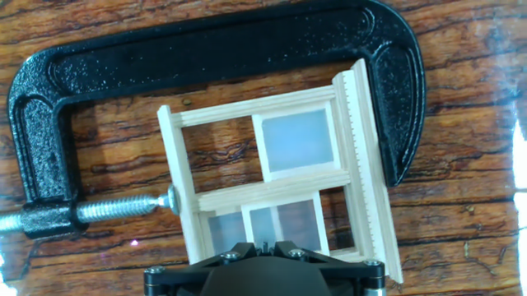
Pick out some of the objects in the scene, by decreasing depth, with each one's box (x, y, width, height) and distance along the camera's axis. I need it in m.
wooden miniature window frame: [158, 60, 245, 223], 0.269 m
black metal C-clamp: [0, 0, 426, 238], 0.265 m

